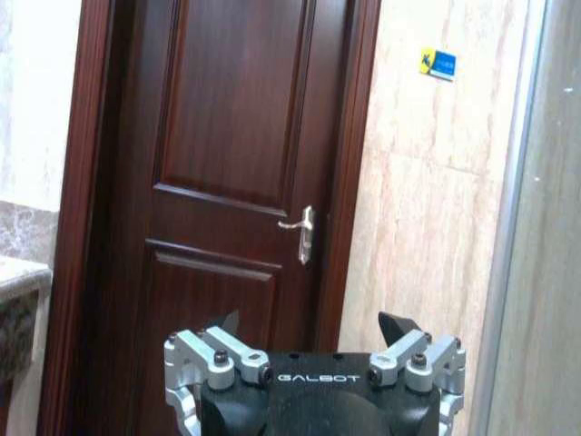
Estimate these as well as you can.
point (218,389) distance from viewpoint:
13.7 centimetres
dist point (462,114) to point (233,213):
78.7 centimetres
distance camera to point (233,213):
98.1 centimetres
